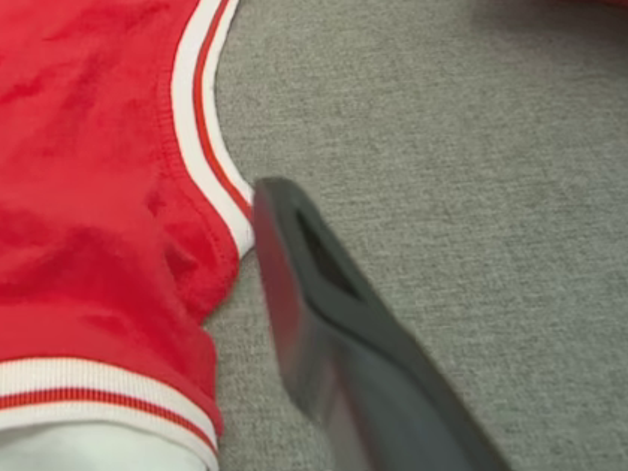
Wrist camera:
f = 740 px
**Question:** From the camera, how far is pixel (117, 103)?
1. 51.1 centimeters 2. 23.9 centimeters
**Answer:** 2

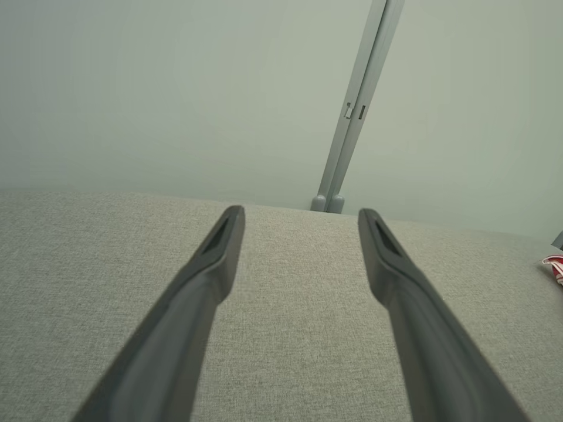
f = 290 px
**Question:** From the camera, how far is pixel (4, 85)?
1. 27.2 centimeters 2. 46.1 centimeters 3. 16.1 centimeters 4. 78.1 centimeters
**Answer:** 2

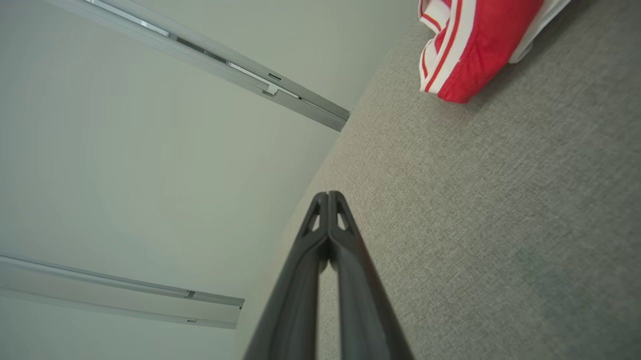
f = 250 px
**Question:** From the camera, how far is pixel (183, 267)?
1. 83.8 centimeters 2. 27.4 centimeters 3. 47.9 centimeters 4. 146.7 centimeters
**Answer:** 1

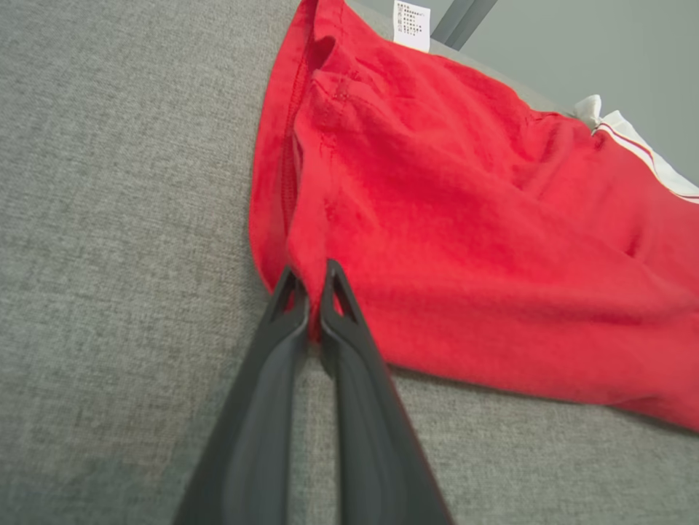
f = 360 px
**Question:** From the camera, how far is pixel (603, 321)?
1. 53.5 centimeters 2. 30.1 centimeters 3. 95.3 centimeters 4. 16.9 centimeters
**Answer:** 4

